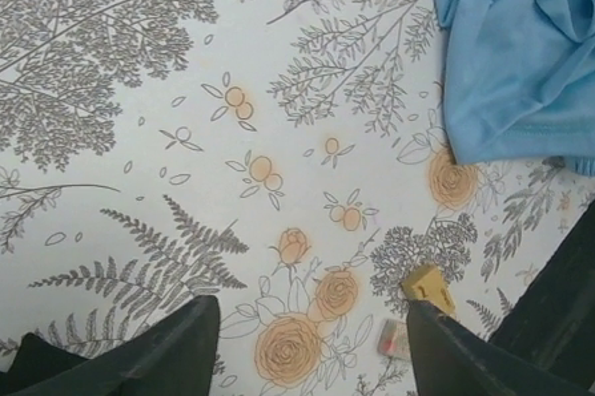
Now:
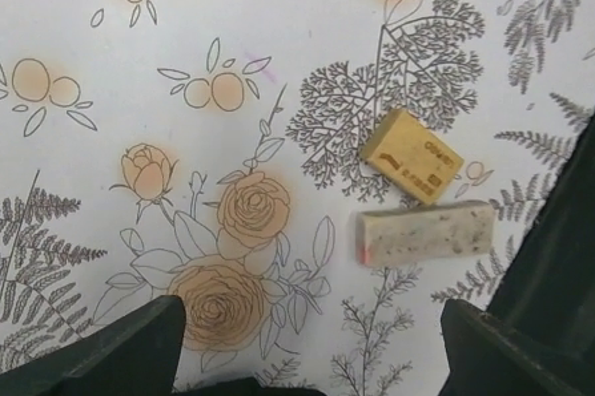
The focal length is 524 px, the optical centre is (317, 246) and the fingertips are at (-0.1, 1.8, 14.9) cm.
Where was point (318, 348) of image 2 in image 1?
out of view
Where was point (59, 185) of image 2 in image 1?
[242, 233]
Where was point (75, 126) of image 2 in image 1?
[268, 203]
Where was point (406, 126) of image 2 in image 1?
[435, 275]
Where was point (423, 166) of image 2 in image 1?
[437, 301]
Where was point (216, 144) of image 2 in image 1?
[334, 245]
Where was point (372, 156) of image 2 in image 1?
[414, 285]
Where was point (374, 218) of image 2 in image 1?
[399, 324]
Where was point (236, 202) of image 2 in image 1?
[329, 285]
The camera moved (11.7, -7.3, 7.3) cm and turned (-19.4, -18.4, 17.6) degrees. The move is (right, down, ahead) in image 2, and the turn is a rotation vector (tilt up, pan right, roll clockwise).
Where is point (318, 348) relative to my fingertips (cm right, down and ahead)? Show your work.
Same point in image 1: out of view, so can't triangulate
Estimated depth ≈ 21.9 cm
Right of the camera = (x − centre x) × depth / focal length = (318 − 317) × 21.9 / 524 = 0.0 cm
Down from the camera = (y − centre y) × depth / focal length = (348 − 246) × 21.9 / 524 = 4.3 cm
Offset = (right, down, depth) − fingertips = (0.0, 4.3, 21.9) − (-0.1, 1.8, 14.9) = (0.1, 2.5, 7.0) cm
Between the fingers? no
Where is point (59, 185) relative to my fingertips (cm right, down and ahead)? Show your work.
Same point in image 1: (242, 233)
Lens distortion: small
Without the rotation = (242, 233) rotated by (19.4, 18.4, -17.6) degrees = (382, 46)
Parallax in x = 382 − 59 = 323 px
Pixels from centre = 382 − 317 = 65 px
Depth = (focal length × move right − pixels from centre × move ahead) / parallax = (524 × 11.7 − 65 × 7.3) / 323 = (6130.8 − 474.5) / 323 = 5656.3 / 323 = 17.5 cm
Right of the camera = (x − centre x) × depth / focal length = (59 − 317) × 17.5 / 524 = -8.6 cm
Down from the camera = (y − centre y) × depth / focal length = (185 − 246) × 17.5 / 524 = -2.0 cm
Offset = (right, down, depth) − fingertips = (-8.6, -2.0, 17.5) − (-0.1, 1.8, 14.9) = (-8.5, -3.8, 2.6) cm
Between the fingers? no
